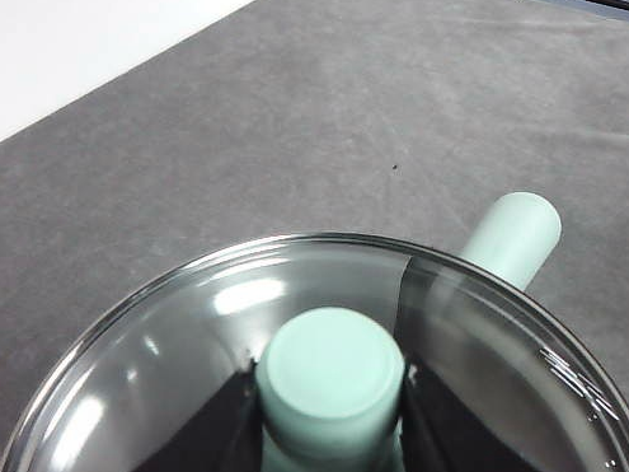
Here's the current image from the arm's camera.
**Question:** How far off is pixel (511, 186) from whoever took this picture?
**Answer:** 44.3 cm.

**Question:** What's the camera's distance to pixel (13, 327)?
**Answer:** 35.2 cm.

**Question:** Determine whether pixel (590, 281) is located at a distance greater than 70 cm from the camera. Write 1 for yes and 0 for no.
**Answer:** 0

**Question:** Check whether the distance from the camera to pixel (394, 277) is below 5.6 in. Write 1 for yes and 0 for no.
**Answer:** 0

